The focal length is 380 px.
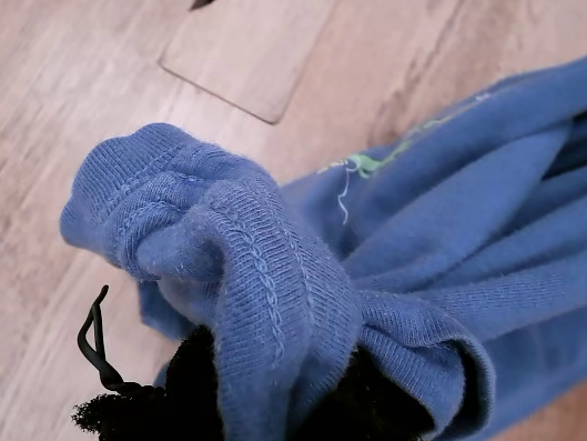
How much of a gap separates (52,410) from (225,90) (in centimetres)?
20.0

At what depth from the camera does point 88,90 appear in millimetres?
214

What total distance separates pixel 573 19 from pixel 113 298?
368 millimetres

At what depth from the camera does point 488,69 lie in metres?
0.27

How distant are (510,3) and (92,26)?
0.28 meters

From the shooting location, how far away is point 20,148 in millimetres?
204

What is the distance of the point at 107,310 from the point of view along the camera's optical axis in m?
0.21

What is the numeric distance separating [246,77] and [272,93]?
0.061ft

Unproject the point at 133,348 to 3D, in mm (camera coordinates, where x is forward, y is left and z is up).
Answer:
(210, 88, -70)

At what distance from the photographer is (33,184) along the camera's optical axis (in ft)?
0.67

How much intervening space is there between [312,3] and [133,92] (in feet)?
0.42

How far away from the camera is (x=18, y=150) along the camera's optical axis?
20.3 centimetres

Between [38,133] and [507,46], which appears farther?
[507,46]

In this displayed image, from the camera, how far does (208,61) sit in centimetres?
23.1

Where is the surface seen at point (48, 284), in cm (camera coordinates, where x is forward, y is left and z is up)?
(20.2, 13.1, -3.4)

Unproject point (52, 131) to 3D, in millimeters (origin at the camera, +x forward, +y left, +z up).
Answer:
(208, 134, 49)

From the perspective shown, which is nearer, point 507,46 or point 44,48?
point 44,48

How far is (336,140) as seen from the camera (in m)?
0.24

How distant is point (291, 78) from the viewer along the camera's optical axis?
241mm

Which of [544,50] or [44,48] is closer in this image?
[44,48]

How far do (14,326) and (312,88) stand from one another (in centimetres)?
21.5
